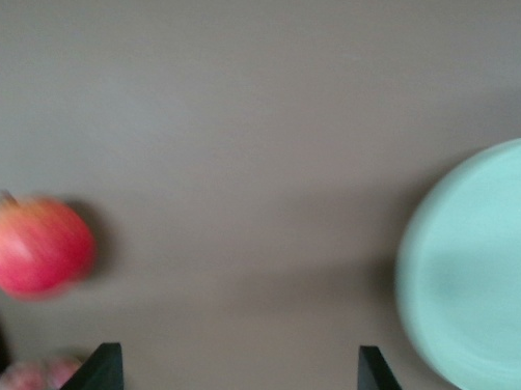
Distance between end-effector fingertips and the plate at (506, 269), in inches? Answer in a sentence.
Answer:
The plate lies roughly 10 inches from the fingertips.
